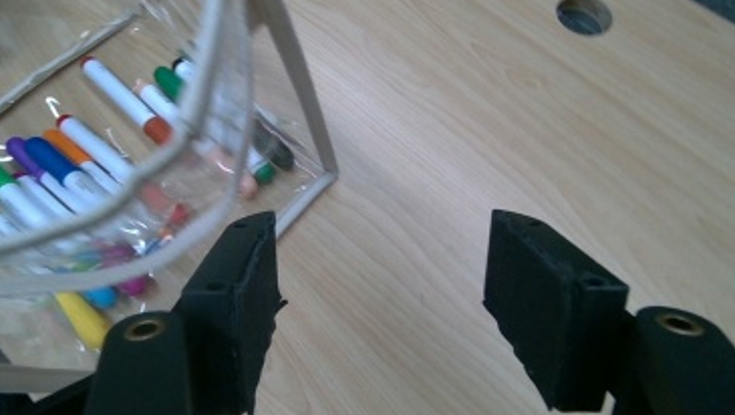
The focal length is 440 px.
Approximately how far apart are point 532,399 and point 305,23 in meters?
0.340

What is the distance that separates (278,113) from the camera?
345 millimetres

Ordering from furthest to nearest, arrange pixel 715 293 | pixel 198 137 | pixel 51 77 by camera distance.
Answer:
pixel 51 77 → pixel 715 293 → pixel 198 137

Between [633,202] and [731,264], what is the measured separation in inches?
2.91

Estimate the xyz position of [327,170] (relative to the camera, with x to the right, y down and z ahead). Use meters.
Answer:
(-0.030, -0.027, 0.323)

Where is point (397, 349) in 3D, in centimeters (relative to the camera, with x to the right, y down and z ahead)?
(1.9, 9.1, 28.1)

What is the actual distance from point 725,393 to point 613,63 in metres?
0.394

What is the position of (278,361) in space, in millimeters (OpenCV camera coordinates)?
(-56, 97, 273)

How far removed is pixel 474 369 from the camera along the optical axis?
10.97 inches

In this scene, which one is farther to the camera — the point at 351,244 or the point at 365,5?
the point at 365,5

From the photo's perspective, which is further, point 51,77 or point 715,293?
point 51,77

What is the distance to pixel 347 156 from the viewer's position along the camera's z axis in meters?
0.334

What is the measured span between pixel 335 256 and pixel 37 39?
325 millimetres

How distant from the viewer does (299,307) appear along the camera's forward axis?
0.287 metres

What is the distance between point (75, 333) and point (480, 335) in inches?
10.31

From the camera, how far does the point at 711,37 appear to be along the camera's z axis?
1.309ft

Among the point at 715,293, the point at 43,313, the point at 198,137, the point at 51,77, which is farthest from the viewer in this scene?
the point at 51,77

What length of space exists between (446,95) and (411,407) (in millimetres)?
236

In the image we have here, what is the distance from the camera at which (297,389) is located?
0.878 ft

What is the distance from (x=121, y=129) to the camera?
0.331 m

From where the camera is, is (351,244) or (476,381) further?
(351,244)

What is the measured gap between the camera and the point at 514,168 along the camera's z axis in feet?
1.107

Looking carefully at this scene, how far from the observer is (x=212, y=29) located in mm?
121
